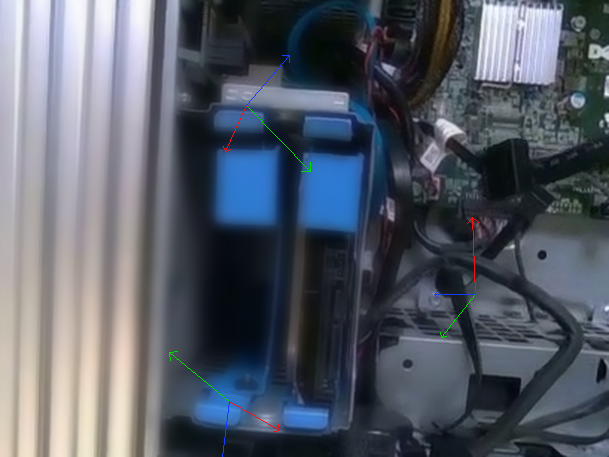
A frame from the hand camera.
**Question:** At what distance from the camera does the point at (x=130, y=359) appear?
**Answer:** 367 mm

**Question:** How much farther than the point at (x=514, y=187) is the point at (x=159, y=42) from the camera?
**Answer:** 49 mm

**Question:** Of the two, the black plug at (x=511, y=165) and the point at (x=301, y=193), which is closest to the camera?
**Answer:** the black plug at (x=511, y=165)

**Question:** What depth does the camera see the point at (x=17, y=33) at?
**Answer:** 366 mm

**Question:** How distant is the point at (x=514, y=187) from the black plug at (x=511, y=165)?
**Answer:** 5 mm

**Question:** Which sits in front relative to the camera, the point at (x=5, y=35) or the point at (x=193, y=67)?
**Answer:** the point at (x=193, y=67)

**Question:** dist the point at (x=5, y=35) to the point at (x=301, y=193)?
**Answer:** 262 mm

